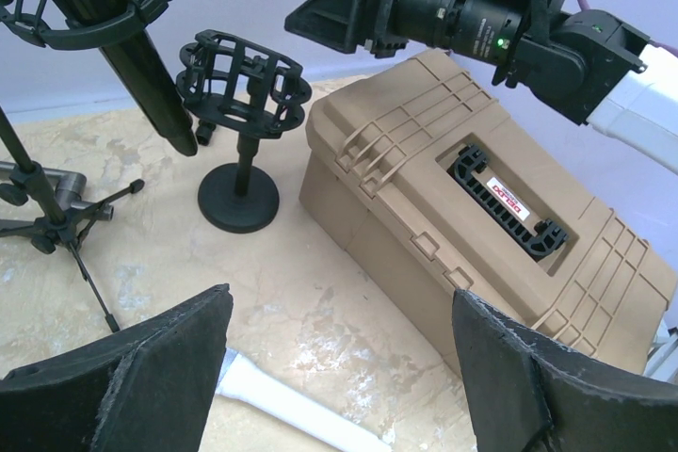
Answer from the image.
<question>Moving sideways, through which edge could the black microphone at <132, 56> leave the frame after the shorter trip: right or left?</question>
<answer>left</answer>
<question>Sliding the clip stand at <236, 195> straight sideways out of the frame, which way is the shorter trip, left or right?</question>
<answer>left</answer>
